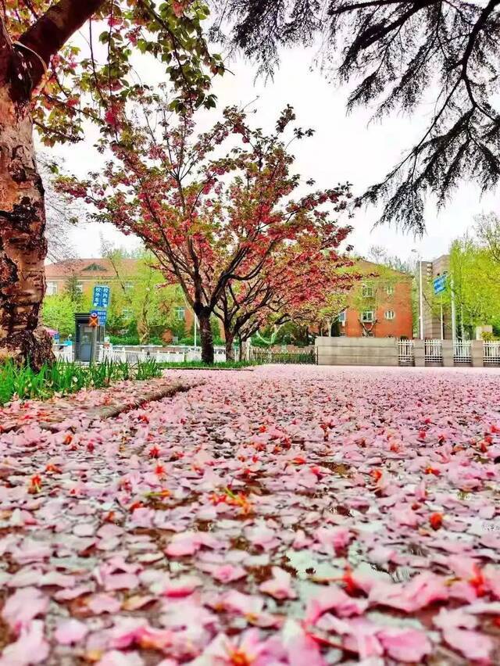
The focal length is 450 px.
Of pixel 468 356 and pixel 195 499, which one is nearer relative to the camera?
pixel 195 499

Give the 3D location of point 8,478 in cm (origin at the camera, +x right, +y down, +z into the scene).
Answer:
(-103, 62, 192)

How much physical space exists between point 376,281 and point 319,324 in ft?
22.3

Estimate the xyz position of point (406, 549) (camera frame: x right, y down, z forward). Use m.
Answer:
(0.44, 0.61, 1.26)

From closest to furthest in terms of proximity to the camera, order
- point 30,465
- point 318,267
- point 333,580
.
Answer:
point 333,580, point 30,465, point 318,267

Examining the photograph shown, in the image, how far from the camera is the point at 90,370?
5586 millimetres

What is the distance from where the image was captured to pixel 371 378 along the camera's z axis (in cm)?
1092

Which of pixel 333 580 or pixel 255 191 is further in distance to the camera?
pixel 255 191

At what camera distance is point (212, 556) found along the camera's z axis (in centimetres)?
118

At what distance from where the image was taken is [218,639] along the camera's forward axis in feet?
2.48

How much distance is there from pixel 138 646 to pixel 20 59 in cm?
546

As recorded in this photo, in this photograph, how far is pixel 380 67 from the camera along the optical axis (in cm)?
545

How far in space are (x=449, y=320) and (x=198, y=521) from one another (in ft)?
152

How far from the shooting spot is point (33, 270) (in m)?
4.77

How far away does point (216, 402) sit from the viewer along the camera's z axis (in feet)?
16.9

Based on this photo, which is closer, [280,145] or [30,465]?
[30,465]

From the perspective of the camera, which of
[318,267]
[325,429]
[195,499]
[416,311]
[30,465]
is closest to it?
[195,499]

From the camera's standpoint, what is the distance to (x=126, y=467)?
7.14 feet

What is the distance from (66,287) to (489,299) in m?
39.5

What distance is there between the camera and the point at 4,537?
1312mm

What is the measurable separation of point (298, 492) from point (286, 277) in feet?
50.7

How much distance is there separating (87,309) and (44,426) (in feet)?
151

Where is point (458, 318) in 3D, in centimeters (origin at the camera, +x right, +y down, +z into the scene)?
(1928, -133, 4153)
